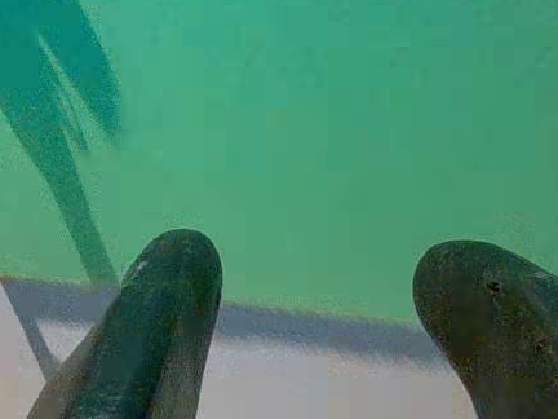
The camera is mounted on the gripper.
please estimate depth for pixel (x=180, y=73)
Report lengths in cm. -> 23.5 cm.
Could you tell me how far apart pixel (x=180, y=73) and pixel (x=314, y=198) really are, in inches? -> 3.2 in.
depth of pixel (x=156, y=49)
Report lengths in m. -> 0.233 m.
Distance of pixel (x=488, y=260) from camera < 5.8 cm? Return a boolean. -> False
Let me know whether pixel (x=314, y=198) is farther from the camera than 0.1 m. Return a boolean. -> True
